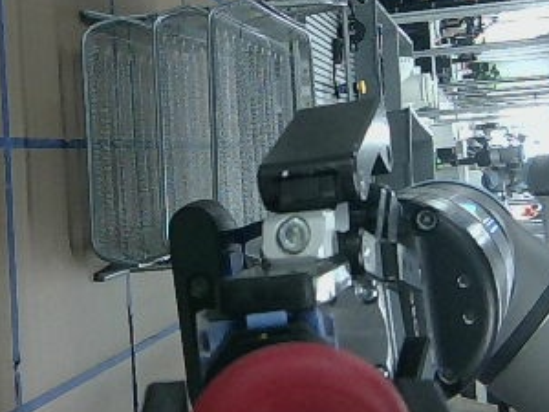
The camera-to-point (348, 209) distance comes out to 23.6 centimeters.
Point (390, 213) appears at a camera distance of 26.1 centimeters.
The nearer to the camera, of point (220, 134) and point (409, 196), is point (409, 196).
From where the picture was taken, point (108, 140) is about 89.8 centimeters away.
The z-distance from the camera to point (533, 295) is 40.0 centimeters.
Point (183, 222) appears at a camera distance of 34.5 centimeters.
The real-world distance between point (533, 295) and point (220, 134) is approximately 53.1 centimeters.
